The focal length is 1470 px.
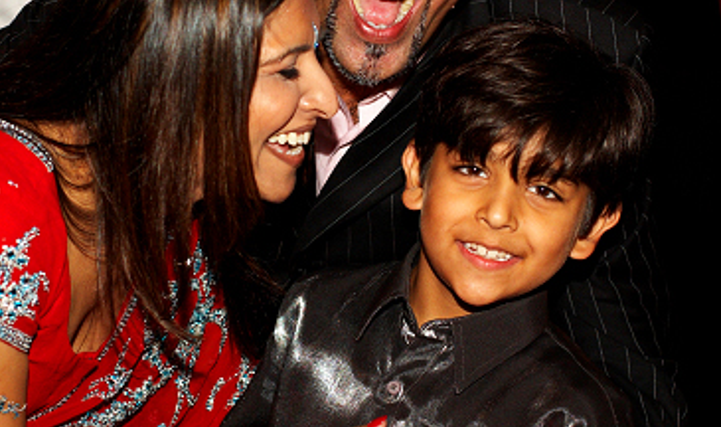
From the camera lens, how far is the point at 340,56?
202 cm

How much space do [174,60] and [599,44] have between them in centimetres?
68

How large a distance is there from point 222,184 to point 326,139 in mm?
616

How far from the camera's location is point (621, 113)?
5.70ft

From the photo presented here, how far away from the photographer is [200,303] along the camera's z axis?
1815mm

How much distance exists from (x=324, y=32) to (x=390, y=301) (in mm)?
444

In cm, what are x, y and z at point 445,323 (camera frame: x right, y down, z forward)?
(10, 13, 172)

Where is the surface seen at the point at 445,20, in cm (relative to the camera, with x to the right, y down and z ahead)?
(12, -28, 212)

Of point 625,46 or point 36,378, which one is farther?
point 625,46

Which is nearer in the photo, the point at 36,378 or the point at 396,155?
the point at 36,378

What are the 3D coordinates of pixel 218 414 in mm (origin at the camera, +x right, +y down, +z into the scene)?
(-180, 253, 1870)

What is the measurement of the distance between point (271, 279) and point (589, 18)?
563mm

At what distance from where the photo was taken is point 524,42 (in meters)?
1.76

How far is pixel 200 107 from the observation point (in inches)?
61.7

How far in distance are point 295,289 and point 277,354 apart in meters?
0.09

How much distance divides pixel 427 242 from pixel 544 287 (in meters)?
0.18

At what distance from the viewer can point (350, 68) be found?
6.62 ft

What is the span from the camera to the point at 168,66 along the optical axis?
60.8 inches

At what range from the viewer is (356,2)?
2012 millimetres

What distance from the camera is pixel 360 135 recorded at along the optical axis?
203cm

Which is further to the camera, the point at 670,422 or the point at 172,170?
the point at 670,422
